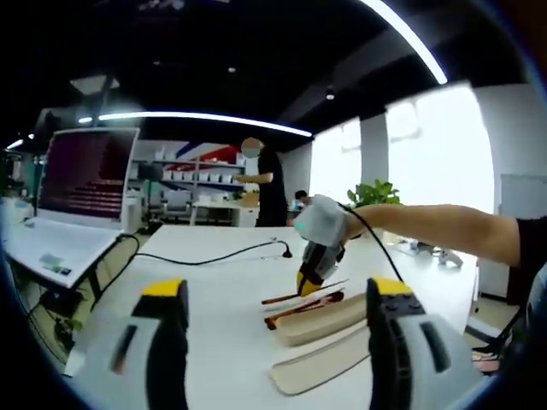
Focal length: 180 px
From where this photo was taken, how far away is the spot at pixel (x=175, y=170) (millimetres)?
4276 millimetres

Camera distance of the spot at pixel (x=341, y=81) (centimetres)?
213.1 centimetres

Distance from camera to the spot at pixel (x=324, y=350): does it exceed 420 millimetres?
No

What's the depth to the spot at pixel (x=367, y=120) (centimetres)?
263.3 centimetres

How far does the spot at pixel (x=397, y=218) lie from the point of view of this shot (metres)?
0.246 metres

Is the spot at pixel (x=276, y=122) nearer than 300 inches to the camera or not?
Yes

